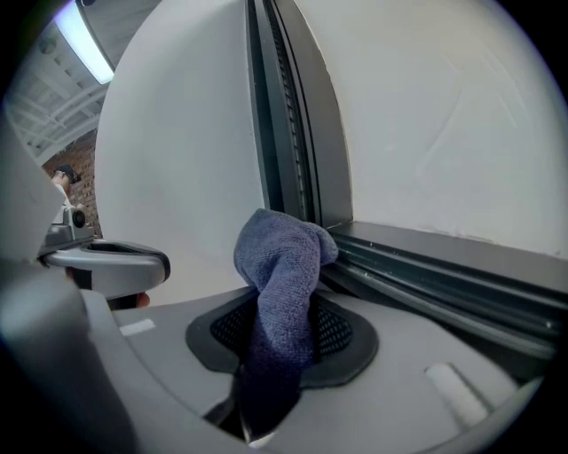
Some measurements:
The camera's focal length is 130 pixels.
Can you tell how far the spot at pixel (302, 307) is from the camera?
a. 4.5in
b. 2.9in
b.
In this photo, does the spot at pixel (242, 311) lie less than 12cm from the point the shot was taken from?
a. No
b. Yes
b.
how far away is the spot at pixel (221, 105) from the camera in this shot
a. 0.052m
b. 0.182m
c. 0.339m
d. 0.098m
b.
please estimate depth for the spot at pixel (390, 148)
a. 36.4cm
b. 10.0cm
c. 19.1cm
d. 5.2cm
b.
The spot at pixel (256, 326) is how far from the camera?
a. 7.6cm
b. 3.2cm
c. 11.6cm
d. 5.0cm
a.
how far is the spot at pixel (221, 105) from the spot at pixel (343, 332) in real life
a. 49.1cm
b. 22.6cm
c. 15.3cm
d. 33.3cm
d.
